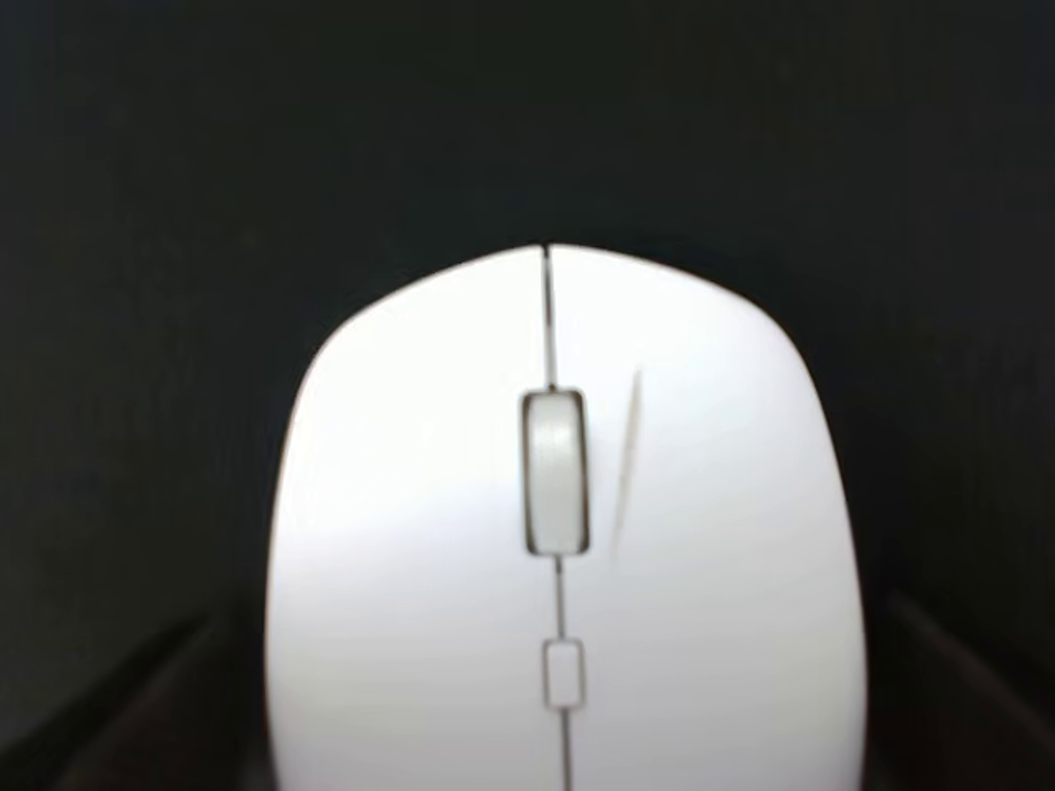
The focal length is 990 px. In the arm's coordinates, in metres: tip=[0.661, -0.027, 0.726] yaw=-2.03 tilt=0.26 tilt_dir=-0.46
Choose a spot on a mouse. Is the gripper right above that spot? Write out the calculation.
Mouse: at (561, 526)
Going straight down, the gripper lands at: (563, 656)
Error right in the picture ≈ -0.002 m
Error up in the picture ≈ 0.021 m
Picture right, in the arm's axes = (cos(yaw), sin(yaw)) = (cos(-2.03), sin(-2.03)) = (-0.443, -0.896)
Picture up, in the arm's axes = (-sin(yaw), cos(yaw)) = (0.896, -0.443)
Move = error right × picture right + error up × picture up = -0.002 × (-0.443, -0.896) + 0.021 × (0.896, -0.443) = (0.020, -0.008) m
Goal = tip + move = (0.661, -0.027) + (0.020, -0.008) = (0.681, -0.035) m
Distance to move = √(0.020² + (-0.008)²) = 0.022 m
Lined up (within 0.02 m)? 0.022 ≥ 0.02, so no
